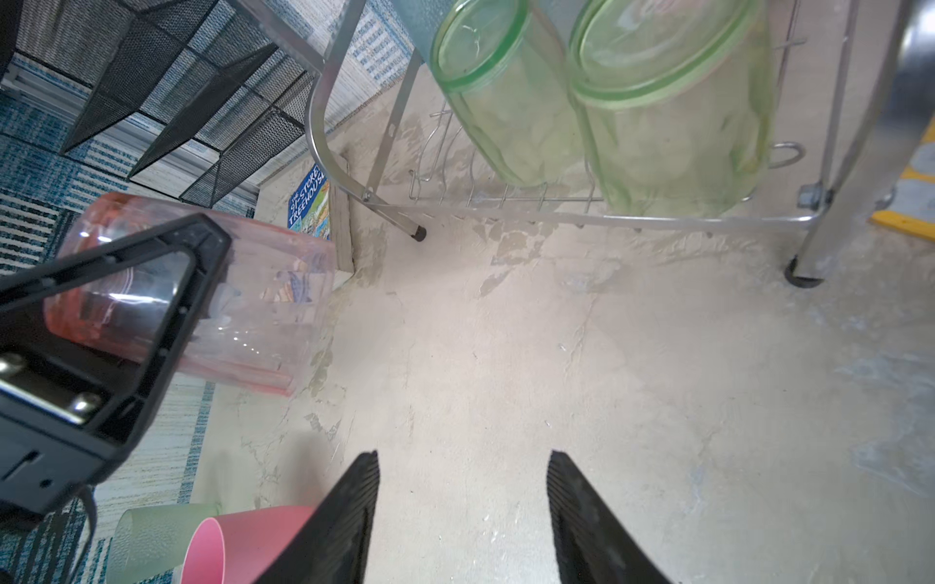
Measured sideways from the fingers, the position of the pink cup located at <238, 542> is 18 centimetres to the left.
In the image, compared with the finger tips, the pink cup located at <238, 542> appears lower.
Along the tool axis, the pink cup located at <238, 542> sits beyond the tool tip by 9 centimetres.
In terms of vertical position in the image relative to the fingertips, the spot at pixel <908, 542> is further down.
